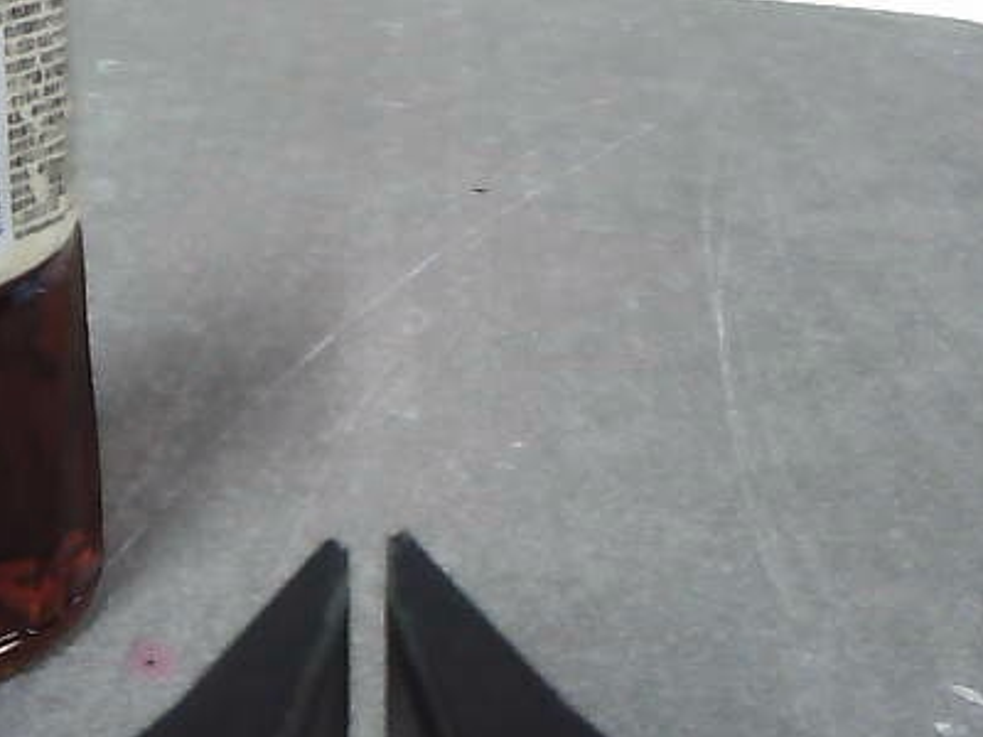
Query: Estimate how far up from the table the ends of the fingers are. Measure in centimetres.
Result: 11.4
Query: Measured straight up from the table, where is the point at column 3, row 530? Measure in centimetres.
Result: 4.1
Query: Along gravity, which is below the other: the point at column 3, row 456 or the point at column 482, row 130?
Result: point at column 482, row 130
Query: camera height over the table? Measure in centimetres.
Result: 20.7
